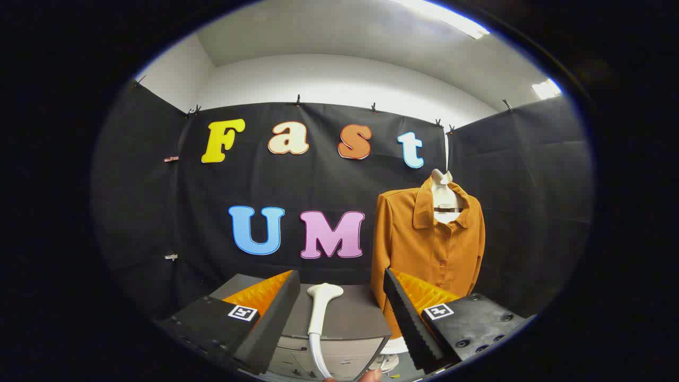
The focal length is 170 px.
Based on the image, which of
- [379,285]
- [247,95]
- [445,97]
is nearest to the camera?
[379,285]

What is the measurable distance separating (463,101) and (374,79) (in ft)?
3.752

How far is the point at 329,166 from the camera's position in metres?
0.957

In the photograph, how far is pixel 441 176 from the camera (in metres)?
0.475

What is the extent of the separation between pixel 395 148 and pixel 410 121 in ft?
1.066

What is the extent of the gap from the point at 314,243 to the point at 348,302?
1.667 feet

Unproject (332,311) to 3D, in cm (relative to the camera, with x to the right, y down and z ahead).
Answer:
(-3.1, 38.1, 40.5)

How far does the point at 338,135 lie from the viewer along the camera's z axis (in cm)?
97.6

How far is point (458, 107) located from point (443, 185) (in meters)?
1.562

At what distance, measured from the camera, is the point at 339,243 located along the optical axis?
0.952 metres

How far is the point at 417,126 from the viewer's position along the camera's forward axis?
1116mm

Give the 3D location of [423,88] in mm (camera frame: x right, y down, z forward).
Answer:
(750, -1176, 1185)

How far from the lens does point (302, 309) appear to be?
0.408 m

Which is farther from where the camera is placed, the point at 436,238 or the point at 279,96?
the point at 279,96

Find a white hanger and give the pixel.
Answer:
(444, 199)

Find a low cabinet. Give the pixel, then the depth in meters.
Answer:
(355, 313), 0.397 meters

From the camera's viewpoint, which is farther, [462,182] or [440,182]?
[462,182]

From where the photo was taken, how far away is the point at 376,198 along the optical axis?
1014mm

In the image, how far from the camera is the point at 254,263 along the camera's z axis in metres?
0.836
